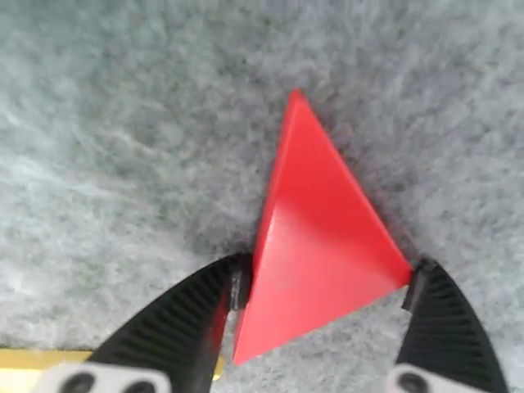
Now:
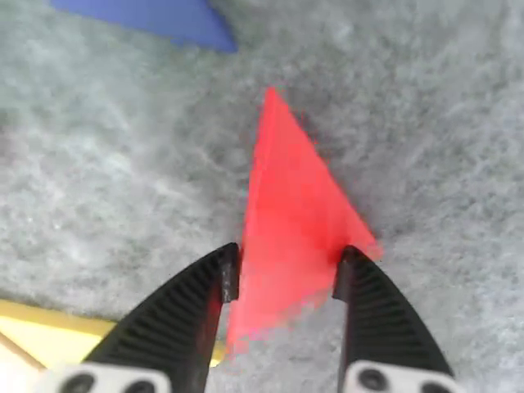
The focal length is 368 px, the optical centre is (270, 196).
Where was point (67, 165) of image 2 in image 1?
out of view
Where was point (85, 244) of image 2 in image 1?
[27, 272]
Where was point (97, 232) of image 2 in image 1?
[35, 255]
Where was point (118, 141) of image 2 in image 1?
[18, 140]
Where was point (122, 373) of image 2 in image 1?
on the gripper
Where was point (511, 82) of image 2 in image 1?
out of view
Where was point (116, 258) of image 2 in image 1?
[68, 281]
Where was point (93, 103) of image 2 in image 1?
out of view
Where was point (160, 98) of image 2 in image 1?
[50, 73]
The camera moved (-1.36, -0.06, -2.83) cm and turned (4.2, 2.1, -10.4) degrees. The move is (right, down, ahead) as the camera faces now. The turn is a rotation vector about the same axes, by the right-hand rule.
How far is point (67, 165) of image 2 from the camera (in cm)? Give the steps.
Match in image 1: out of view, so can't triangulate
Depth by eye ≈ 12.2 cm
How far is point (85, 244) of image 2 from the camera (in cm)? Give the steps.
Match in image 1: (27, 272)
Lens distortion: small
Without the rotation = (27, 272) rotated by (-4.2, -2.1, 10.4) degrees = (-9, 254)
Parallax in x = -9 - 85 = -94 px
Pixels from centre = -9 - 270 = -279 px
Depth = (focal length × move right - pixels from centre × move ahead) / parallax = (368 × (-1.36) - (-279) × (-2.83)) / (-94) = (-500.48 - 789.57) / (-94) = -1290.05 / (-94) = 13.7 cm
